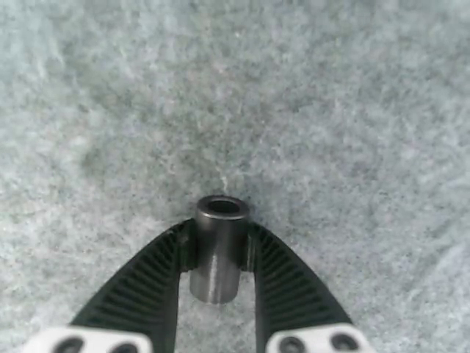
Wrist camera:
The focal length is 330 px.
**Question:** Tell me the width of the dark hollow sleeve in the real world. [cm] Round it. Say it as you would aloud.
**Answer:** Two centimetres.

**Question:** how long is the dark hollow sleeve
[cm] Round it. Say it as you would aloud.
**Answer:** Four centimetres.

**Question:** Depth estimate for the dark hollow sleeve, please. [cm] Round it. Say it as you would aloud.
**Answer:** Eleven centimetres.

